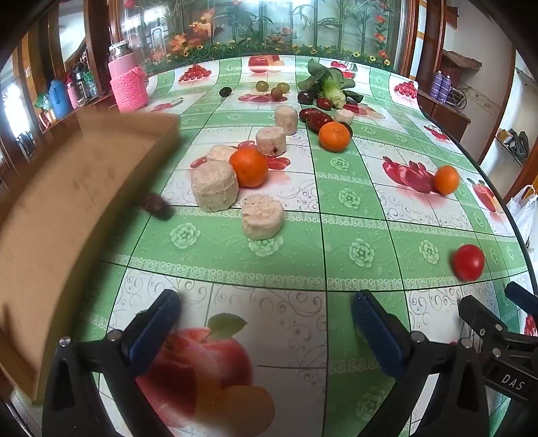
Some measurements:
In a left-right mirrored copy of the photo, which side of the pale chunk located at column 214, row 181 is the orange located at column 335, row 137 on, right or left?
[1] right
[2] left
2
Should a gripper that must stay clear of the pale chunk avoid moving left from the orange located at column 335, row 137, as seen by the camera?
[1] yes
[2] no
1
